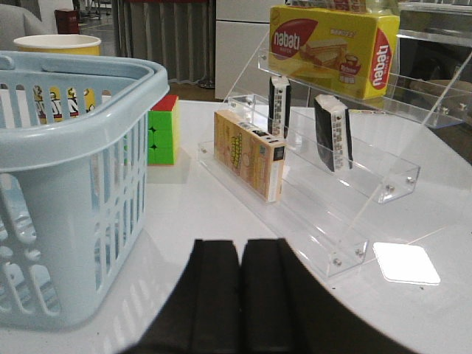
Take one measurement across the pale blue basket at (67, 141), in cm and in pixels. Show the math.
Real size ≈ 25.8 cm
Opposite edges: (84, 56), (84, 321)
Size in pixels = 321 - 56 = 265 px
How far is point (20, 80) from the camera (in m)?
0.389
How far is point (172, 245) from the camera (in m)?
0.404
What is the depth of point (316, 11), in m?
0.458
